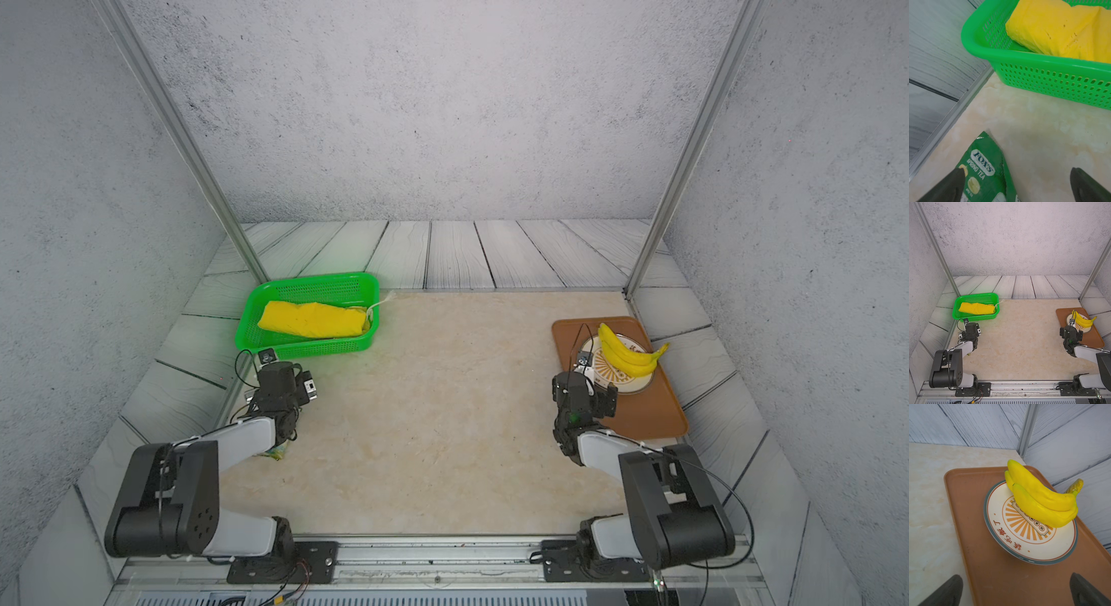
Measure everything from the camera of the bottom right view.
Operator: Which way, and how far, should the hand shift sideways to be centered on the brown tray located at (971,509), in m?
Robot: Left 0.092 metres.
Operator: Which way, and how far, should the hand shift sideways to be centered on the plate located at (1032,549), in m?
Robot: Right 0.025 metres.
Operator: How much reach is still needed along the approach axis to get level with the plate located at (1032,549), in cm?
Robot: 8.2 centimetres.
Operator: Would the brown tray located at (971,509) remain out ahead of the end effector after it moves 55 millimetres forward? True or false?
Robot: True.
